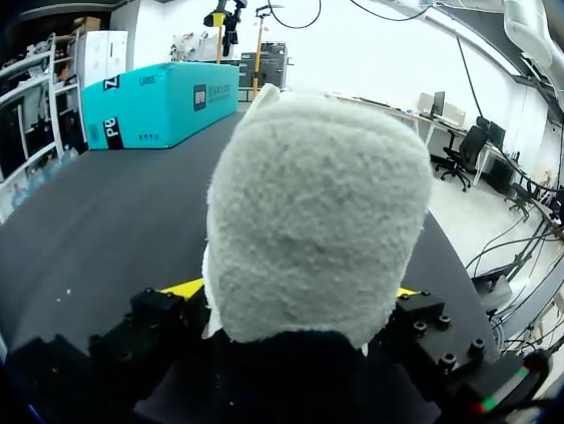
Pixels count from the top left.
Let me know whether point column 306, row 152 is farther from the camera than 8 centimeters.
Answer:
no
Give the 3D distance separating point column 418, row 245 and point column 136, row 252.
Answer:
about 25.3 centimeters
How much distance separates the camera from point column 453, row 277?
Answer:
about 14.0 centimeters
